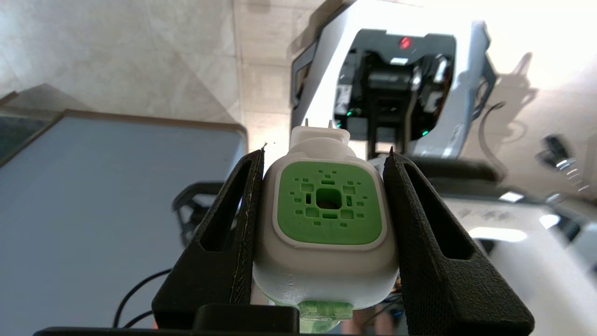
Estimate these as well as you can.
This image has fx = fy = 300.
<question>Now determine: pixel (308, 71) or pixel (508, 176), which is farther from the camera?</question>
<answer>Pixel (508, 176)</answer>
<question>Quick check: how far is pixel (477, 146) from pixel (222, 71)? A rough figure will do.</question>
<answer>41 inches</answer>
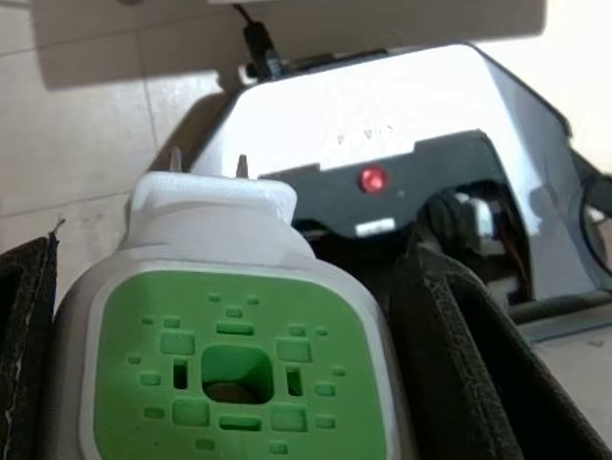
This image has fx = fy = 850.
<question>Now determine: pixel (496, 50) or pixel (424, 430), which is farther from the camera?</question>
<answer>Pixel (496, 50)</answer>
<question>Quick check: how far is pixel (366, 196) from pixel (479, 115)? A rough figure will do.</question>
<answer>6 inches</answer>
